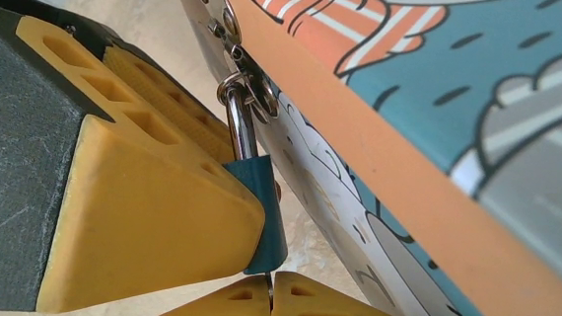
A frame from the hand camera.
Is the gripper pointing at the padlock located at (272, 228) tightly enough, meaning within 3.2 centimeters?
Yes

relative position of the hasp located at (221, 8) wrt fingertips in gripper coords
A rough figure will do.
Left: 1 centimeter, up: 6 centimeters, forward: 2 centimeters

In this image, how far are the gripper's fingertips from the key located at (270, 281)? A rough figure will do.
1 centimeter

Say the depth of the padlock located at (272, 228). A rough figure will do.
9 centimeters

